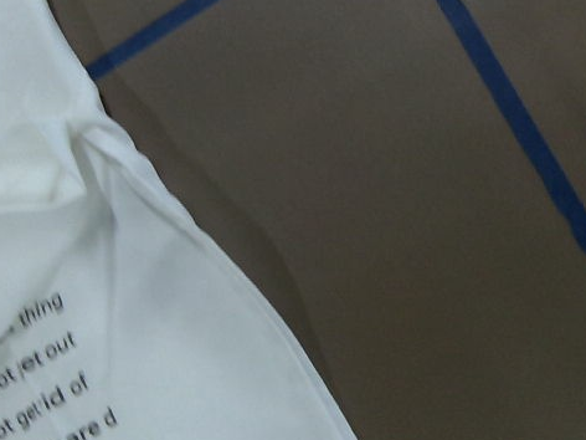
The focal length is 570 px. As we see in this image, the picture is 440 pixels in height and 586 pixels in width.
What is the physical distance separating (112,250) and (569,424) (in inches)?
8.96

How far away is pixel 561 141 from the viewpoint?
24.1 centimetres

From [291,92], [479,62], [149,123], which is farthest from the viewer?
[149,123]

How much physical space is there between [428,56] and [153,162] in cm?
14.5

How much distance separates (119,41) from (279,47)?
0.088m

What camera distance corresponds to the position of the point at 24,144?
1.004 ft

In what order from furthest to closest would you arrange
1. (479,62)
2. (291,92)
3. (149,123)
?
(149,123) → (291,92) → (479,62)

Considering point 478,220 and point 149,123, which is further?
point 149,123

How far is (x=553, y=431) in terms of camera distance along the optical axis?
243 mm

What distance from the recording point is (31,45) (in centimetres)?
30.6

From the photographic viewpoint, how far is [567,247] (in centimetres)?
24.1

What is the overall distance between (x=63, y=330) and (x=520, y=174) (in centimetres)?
23.7

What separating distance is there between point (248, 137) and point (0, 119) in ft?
0.447

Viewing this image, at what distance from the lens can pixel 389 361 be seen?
263 mm

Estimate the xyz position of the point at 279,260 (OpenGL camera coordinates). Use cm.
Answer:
(-0.6, -1.9, -27.7)

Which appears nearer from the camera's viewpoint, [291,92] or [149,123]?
[291,92]

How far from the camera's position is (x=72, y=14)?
0.309 metres

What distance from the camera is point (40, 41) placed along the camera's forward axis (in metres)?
0.304

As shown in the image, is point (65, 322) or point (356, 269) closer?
point (356, 269)

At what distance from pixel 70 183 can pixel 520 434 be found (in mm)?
246

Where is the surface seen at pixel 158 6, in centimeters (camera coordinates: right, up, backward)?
(-6.9, 10.9, -29.5)

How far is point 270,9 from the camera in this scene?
10.93 inches

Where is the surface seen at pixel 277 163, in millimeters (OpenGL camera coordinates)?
(-7, 27, -277)
